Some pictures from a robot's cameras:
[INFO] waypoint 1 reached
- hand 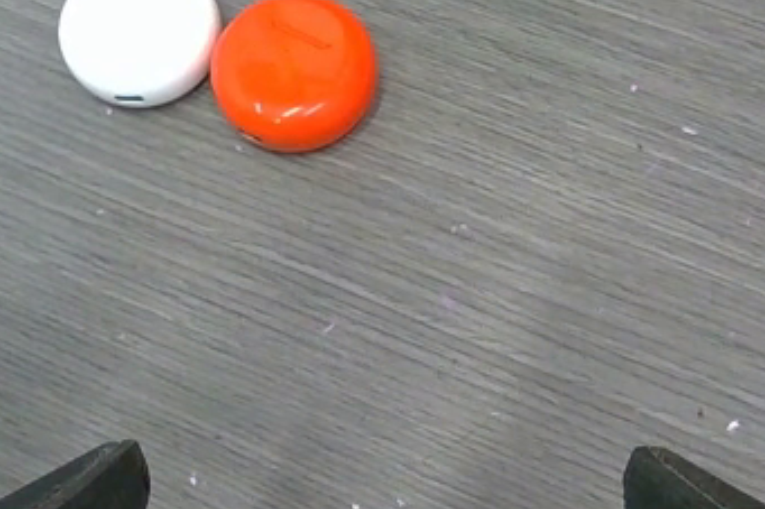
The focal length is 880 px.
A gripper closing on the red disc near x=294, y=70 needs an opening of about 2 in.
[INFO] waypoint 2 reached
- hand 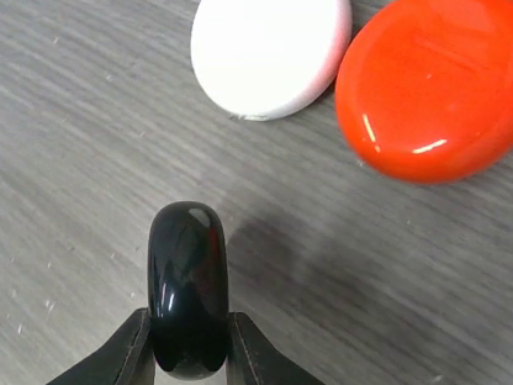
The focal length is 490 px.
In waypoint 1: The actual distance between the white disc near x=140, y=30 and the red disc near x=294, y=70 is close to 2 in.
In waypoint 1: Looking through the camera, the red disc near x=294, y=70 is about 10 in away.
